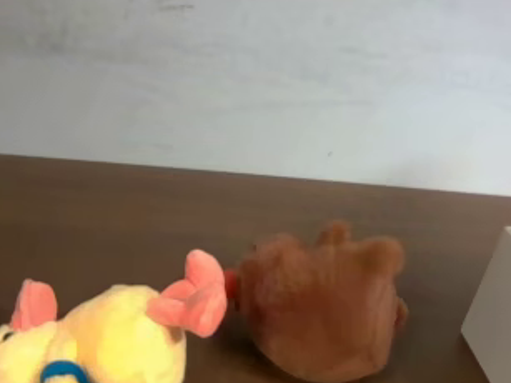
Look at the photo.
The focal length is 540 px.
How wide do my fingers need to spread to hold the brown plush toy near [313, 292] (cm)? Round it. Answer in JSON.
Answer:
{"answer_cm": 9}
